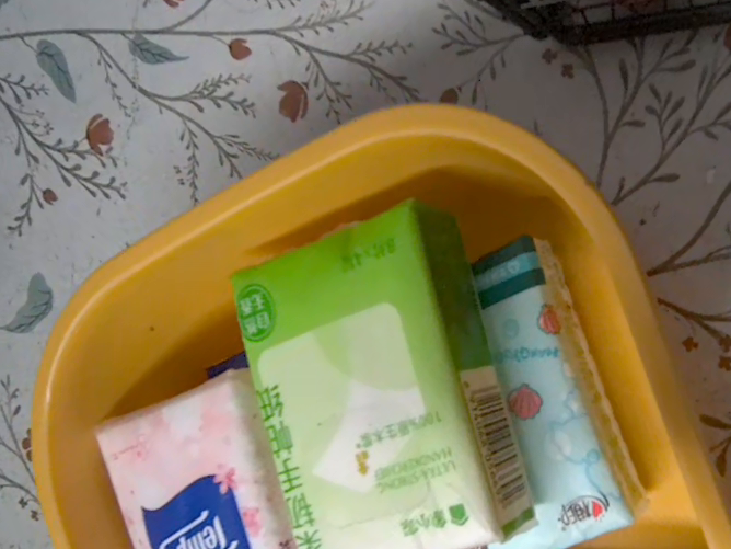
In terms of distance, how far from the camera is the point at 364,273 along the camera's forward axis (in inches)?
6.90

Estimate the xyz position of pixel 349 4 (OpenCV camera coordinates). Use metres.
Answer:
(-0.001, -0.076, 0.253)

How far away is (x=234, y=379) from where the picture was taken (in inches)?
7.75

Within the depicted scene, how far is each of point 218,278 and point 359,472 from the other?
63mm

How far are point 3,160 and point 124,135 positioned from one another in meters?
0.06

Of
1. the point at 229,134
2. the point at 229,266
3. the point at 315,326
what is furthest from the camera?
the point at 229,134

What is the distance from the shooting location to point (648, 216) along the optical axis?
199 mm

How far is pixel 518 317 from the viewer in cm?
18.8

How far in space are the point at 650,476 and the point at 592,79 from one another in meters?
0.11

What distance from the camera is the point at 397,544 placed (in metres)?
0.17

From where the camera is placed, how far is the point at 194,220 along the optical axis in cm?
19.2

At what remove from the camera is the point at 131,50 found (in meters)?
0.30

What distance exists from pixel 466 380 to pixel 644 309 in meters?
0.05

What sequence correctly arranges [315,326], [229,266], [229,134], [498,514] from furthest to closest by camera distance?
[229,134], [229,266], [315,326], [498,514]

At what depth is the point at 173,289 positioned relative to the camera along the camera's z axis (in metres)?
0.21

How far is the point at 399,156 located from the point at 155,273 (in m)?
0.07

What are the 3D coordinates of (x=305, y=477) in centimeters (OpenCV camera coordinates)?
(-1.3, 4.5, 18.3)

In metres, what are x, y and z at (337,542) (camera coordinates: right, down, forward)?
(-0.006, 0.059, 0.179)

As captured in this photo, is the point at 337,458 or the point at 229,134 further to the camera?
the point at 229,134

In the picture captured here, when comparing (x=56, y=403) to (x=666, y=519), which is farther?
(x=56, y=403)

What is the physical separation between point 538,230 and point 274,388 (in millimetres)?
75

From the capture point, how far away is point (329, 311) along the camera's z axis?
180mm
